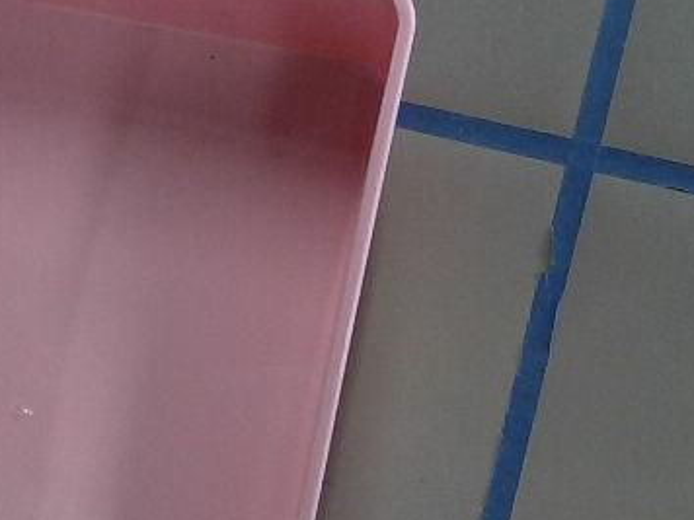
Input: What's the camera depth reading for pixel (x=201, y=24)? Measure in inches. Number only.
Output: 12.6
Input: depth of pixel (x=279, y=437)
Measure in inches. Number only.
Output: 13.4
Input: Report the depth value at pixel (x=153, y=281). Measure in inches. Number only.
Output: 13.4
